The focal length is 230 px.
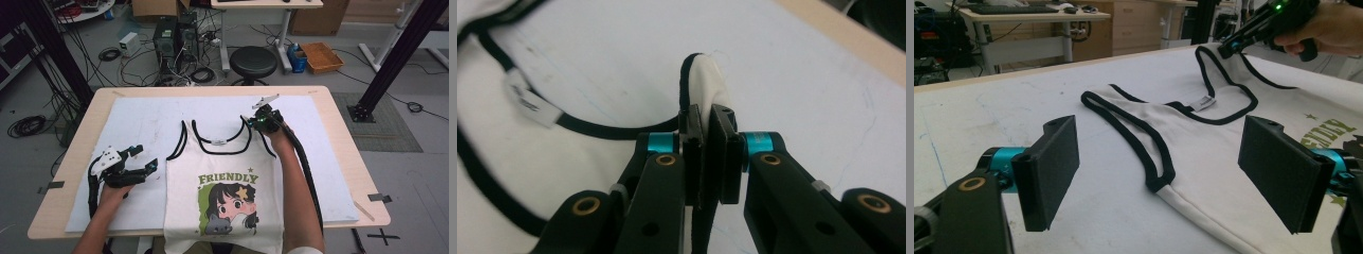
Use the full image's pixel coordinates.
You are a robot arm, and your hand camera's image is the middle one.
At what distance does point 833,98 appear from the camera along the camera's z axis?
18.4cm

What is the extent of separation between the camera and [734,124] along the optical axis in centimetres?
9.3

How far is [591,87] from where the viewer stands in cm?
16.5

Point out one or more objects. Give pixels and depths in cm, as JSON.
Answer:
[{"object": "strap", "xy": [700, 79], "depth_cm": 11.0}, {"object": "neck label", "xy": [528, 100], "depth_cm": 15.5}]

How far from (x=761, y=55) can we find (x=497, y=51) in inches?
8.14

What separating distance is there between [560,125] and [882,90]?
0.255 m

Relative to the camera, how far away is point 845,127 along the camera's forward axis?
17.3 cm

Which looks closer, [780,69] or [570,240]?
[570,240]

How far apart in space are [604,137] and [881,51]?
259 millimetres

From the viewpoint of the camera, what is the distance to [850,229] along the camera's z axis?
4.7 cm

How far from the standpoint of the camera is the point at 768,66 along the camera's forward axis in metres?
0.192

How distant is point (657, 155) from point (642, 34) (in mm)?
148

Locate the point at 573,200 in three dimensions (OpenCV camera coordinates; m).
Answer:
(-0.028, 0.019, 0.058)

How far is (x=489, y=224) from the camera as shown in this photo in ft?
0.395

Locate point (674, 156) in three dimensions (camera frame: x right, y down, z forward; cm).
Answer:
(-0.2, 1.0, 7.4)

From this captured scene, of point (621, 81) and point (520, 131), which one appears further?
point (621, 81)

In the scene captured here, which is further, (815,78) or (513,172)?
(815,78)

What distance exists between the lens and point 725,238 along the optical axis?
0.429 feet
